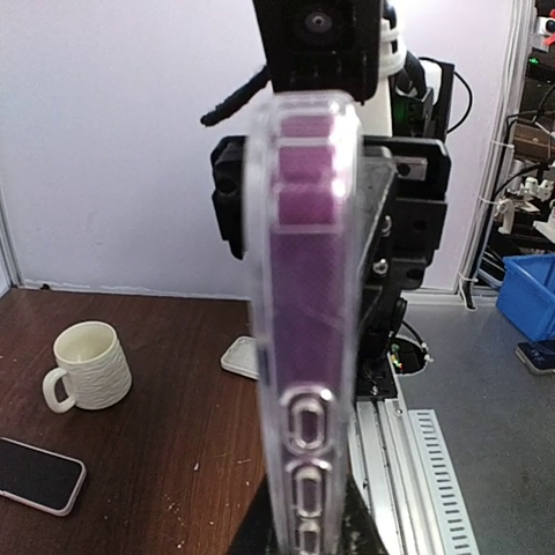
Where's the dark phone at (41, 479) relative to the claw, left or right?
left
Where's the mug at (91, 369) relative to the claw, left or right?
left
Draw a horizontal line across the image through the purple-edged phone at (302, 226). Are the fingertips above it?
nope
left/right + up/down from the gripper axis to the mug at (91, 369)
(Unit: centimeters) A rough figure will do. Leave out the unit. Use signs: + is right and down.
[-27, 18]
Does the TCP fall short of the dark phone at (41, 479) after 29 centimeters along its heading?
nope
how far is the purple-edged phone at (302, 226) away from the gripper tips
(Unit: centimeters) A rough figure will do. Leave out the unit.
8
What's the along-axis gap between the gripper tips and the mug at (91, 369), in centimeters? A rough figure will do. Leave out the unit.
29
